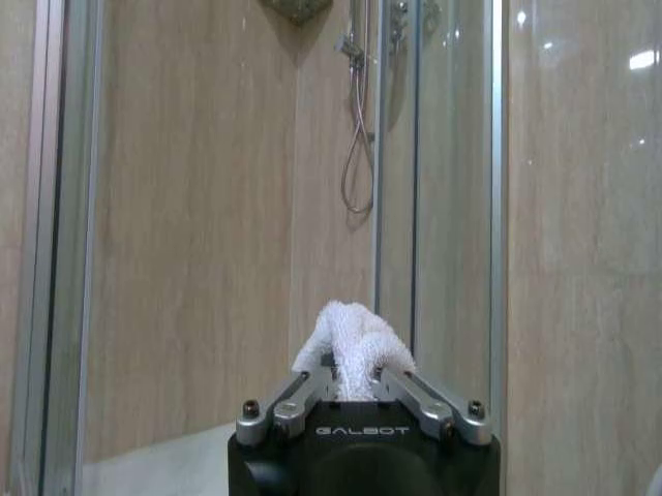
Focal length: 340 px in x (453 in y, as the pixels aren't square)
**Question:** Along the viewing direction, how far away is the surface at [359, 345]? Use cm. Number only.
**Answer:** 18.7

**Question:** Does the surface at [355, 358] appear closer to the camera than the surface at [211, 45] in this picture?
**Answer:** Yes

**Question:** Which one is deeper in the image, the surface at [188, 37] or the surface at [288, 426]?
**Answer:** surface at [188, 37]

